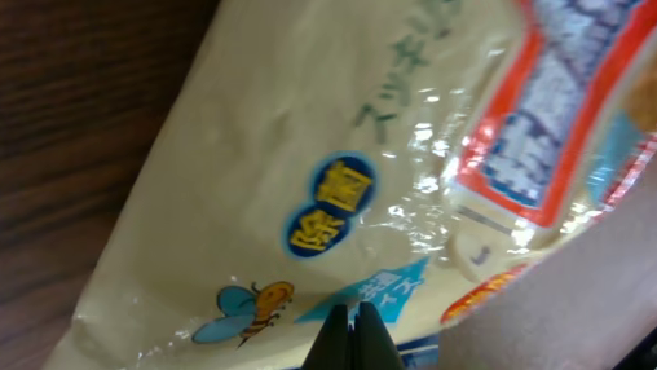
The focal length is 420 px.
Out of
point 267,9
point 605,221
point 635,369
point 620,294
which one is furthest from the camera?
point 635,369

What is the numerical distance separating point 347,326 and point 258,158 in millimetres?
37

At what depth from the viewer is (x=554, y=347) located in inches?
10.16

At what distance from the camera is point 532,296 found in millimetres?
212

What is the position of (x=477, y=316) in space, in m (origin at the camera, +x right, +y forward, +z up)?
(0.069, 0.191, -0.061)

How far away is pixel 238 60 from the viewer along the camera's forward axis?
7.7 centimetres

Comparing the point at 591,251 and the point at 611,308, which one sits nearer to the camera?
the point at 591,251

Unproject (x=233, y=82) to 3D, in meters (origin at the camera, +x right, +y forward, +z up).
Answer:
(-0.017, 0.078, 0.019)

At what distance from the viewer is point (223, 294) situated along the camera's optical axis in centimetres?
9.4

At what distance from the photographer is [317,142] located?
8.3 centimetres

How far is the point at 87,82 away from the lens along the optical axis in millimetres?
81

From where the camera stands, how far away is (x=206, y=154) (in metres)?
0.082

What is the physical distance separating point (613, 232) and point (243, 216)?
0.773 feet

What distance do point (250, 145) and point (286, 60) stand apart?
0.017 m

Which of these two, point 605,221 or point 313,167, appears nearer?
point 313,167

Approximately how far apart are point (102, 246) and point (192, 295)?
2.3 cm

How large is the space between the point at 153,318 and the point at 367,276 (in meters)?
0.048

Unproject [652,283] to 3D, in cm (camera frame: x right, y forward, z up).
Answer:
(25.7, 31.5, -7.9)

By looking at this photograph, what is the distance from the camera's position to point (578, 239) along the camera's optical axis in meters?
0.213

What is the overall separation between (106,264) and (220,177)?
3.2 centimetres

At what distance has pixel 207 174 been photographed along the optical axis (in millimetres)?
83

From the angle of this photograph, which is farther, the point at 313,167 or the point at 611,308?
the point at 611,308

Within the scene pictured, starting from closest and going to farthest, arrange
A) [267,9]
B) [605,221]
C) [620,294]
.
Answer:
[267,9] → [605,221] → [620,294]
